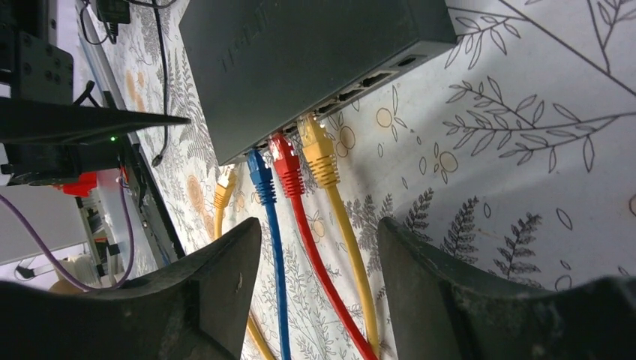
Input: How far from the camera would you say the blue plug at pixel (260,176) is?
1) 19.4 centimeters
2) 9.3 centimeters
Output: 1)
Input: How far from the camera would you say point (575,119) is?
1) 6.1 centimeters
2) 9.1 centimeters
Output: 2)
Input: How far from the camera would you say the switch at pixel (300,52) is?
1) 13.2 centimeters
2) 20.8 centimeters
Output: 1)
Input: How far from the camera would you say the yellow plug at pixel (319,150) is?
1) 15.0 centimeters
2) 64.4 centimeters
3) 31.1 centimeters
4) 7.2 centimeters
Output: 1)
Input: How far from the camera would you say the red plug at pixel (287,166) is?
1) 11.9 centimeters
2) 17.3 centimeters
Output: 2)
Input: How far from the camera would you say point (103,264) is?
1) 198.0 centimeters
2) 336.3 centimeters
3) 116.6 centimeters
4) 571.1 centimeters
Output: 1)
